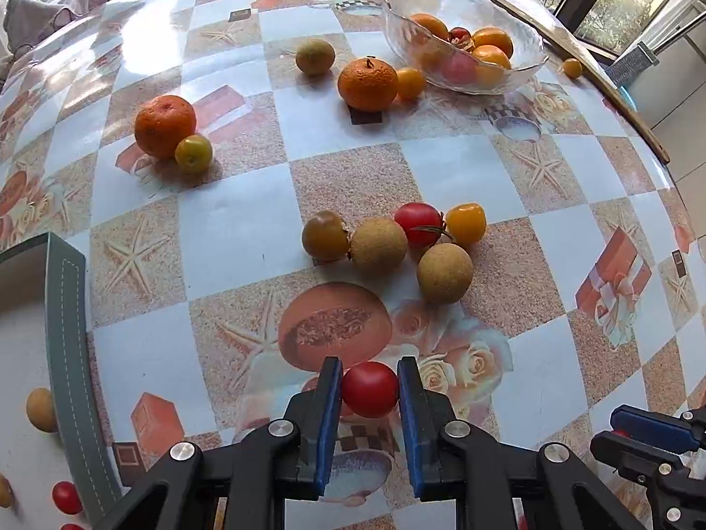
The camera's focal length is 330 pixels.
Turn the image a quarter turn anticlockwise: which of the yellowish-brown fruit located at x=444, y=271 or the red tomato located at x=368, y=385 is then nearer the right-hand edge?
the red tomato

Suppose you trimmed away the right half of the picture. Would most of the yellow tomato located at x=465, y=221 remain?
no

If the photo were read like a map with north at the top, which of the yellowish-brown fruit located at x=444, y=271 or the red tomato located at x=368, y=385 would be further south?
the red tomato

